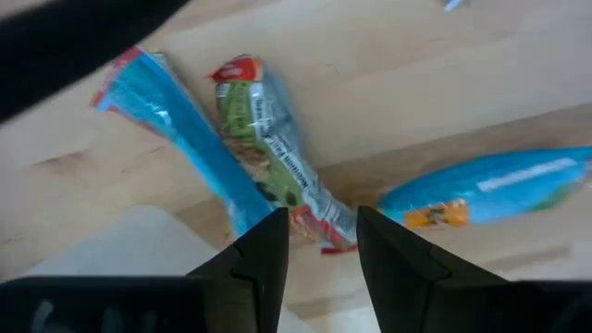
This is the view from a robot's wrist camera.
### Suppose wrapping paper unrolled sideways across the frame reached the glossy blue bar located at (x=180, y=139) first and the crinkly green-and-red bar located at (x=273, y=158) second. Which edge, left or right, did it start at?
Left.

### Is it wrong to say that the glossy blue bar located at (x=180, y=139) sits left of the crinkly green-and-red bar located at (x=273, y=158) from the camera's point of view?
No.

